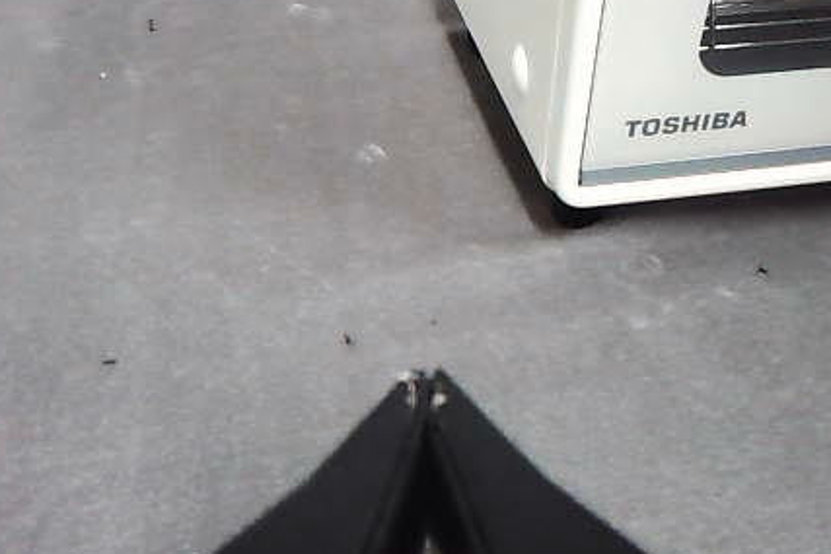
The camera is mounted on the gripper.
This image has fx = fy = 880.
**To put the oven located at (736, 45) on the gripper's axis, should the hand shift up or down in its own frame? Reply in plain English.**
Move the gripper up.

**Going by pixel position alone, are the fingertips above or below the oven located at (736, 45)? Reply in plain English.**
In the frame, the fingertips are below the oven located at (736, 45).

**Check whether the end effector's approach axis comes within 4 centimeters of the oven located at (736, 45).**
No.

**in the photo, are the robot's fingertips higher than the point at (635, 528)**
Yes.

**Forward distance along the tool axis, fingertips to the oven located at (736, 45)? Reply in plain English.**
Around 17.1 centimeters to go.

